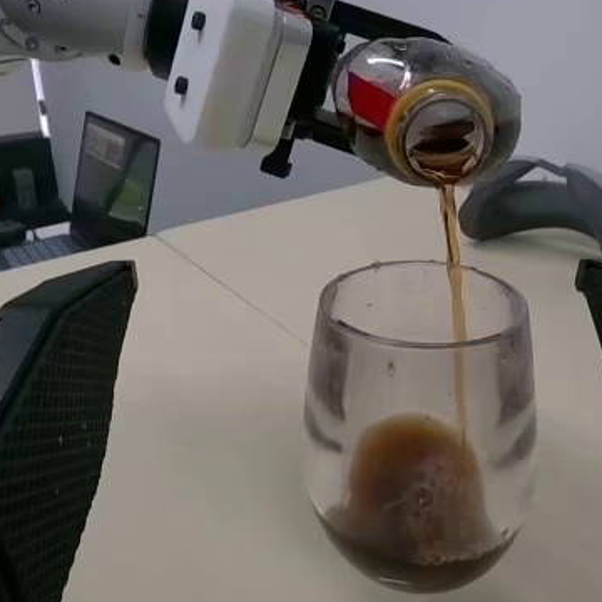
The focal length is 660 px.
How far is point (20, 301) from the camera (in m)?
0.08
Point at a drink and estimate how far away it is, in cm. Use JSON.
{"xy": [408, 524], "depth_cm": 21.4}
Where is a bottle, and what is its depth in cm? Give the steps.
Position in the image: (427, 111)
Edges: (336, 112), (519, 112)
Span in pixels = 519 − 336 = 183 px
Actual span ≈ 5.6 cm
Depth = focal length × actual span ÷ span in pixels = 660 × 5.6 ÷ 183 = 20.2 cm
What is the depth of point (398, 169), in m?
0.20
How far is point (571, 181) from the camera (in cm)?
57.5
